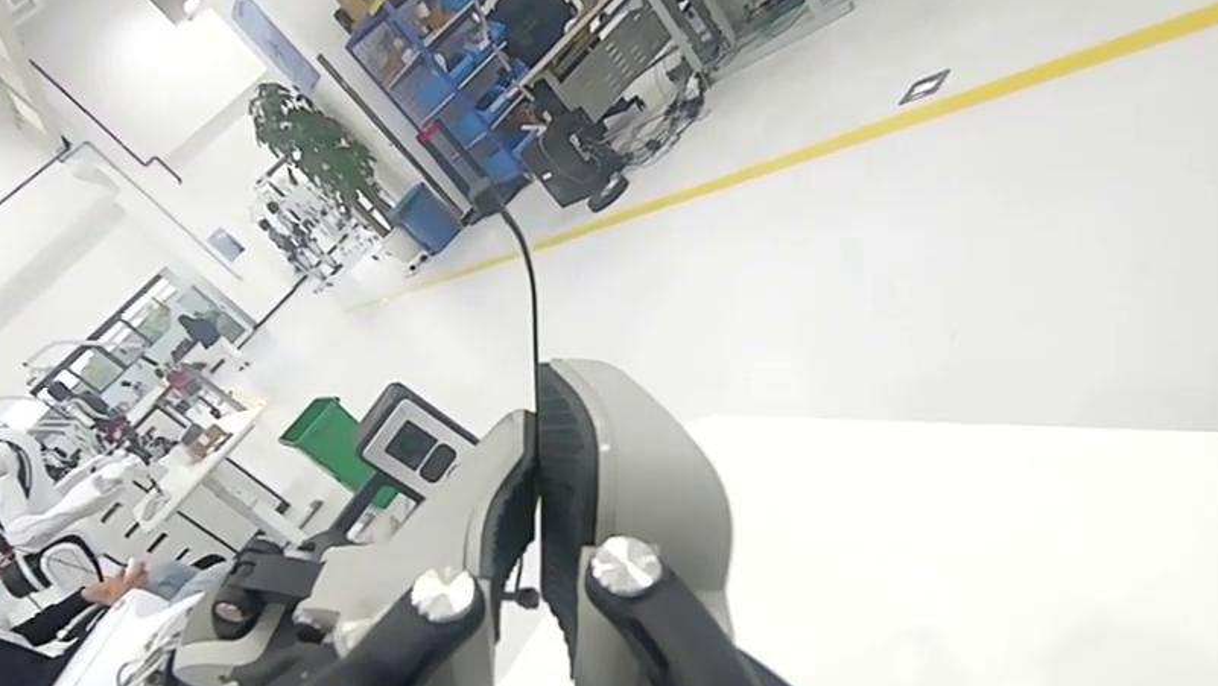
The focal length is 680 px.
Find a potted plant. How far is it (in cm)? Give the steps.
Pixel: (288, 123)
Endpoints: (253, 97), (375, 194)
Span in the image = sqrt((375 - 253)**2 + (194 - 97)**2) = 156 px
Physical span ~ 115.9 cm
Depth = focal length * physical span / span in the image = 680 * 115.9 / 156 = 505.2 cm
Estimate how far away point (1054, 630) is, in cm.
29.5
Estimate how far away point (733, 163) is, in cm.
284.9
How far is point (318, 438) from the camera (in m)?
2.544
